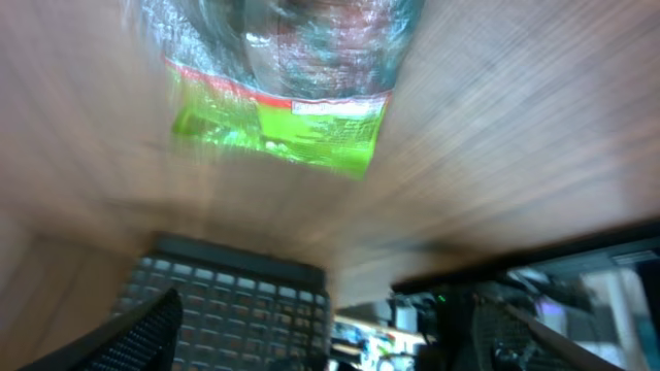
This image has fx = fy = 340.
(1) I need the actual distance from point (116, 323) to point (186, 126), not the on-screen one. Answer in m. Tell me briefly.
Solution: It comes to 0.229 metres.
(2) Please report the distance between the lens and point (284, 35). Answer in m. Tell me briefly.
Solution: I'd say 0.181 metres.
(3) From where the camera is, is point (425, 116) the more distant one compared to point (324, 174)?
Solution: No.
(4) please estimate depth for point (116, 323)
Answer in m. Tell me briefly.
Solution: Estimated at 0.071 metres.
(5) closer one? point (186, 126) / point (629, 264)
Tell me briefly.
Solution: Point (186, 126) is closest.
